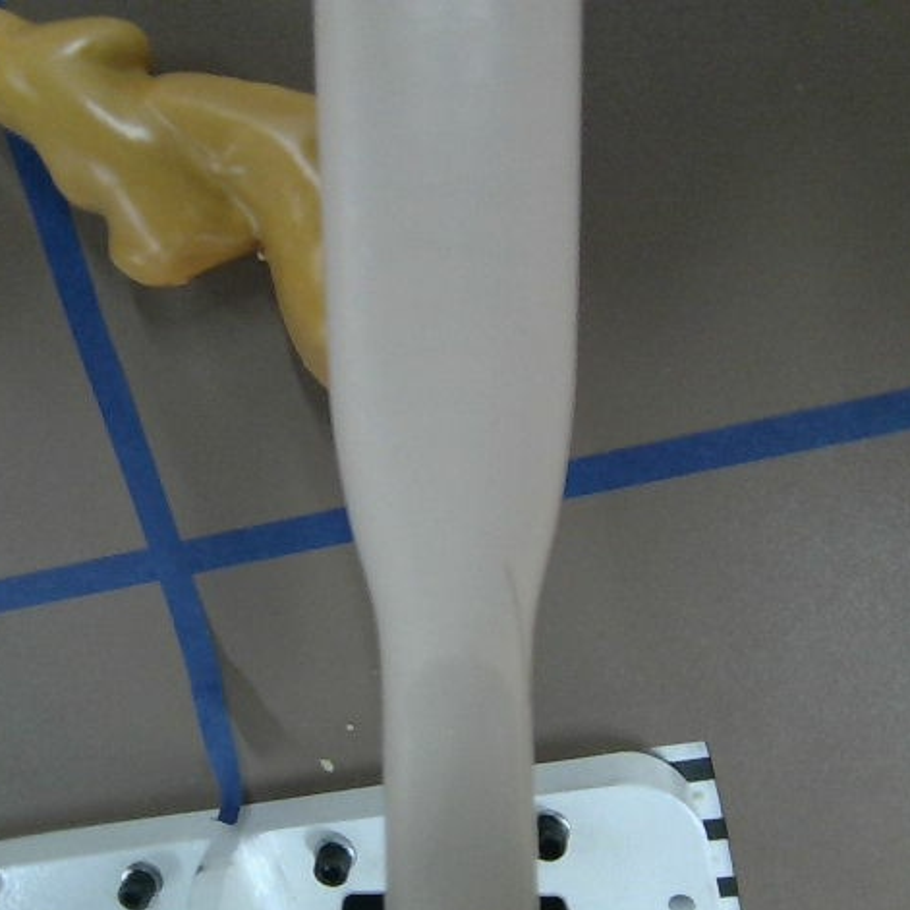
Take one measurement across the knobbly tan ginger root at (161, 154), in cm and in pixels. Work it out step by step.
True size ≈ 4.3 cm
Edge pixels: (110, 248), (205, 75)
Size in pixels = √((205 - 110)² + (248 - 75)²) = 197 px
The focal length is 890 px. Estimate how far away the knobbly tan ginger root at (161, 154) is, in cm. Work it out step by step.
Depth = focal length · true size / size in pixels = 890 · 4.3 / 197 = 19.4 cm
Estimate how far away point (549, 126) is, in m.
0.113
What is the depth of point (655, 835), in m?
0.234
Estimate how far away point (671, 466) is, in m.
0.218
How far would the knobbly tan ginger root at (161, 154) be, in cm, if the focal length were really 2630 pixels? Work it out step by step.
Depth = focal length · true size / size in pixels = 2630 · 4.3 / 197 = 57.4 cm
